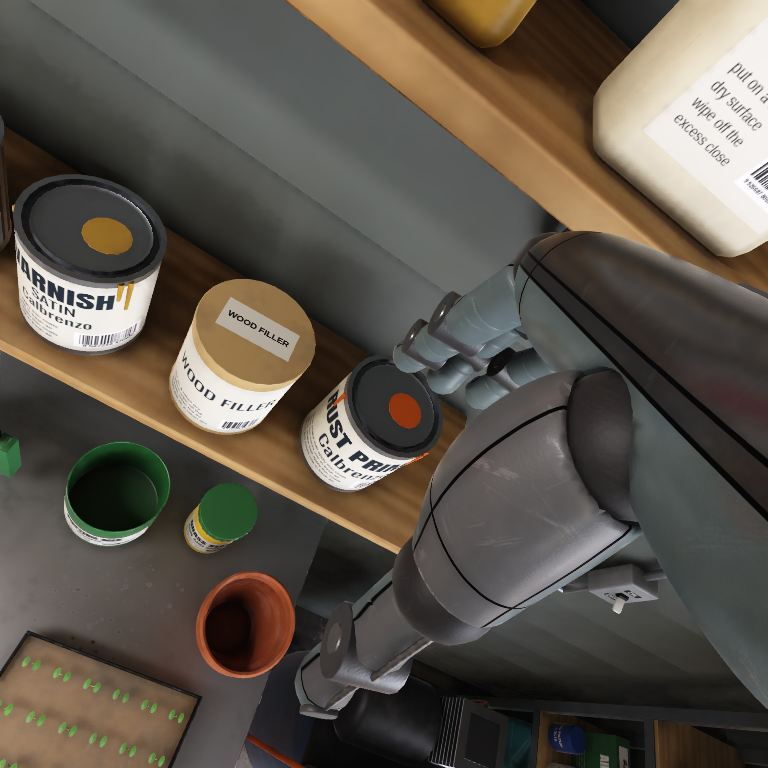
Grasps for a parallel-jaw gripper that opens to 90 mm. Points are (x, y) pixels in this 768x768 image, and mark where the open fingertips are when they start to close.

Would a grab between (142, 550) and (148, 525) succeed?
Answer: No

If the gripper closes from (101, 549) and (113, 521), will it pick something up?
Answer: Yes

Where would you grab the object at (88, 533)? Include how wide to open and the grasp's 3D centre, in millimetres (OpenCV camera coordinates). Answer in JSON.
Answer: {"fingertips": [[99, 552], [103, 517]], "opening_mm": 55, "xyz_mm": [-446, 238, 805]}

